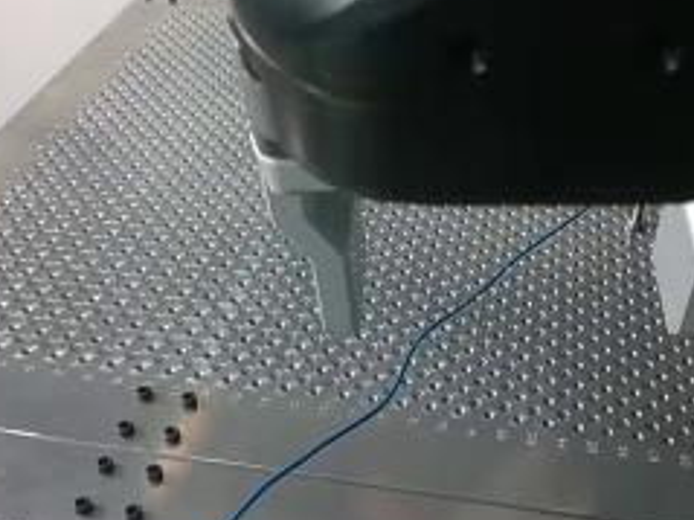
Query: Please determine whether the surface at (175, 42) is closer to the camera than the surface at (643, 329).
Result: no
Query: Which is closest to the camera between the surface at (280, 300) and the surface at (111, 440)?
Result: surface at (111, 440)
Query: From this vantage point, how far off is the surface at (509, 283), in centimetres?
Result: 69.4
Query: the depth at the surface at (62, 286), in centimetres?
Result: 69.1
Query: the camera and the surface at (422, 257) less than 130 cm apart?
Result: yes
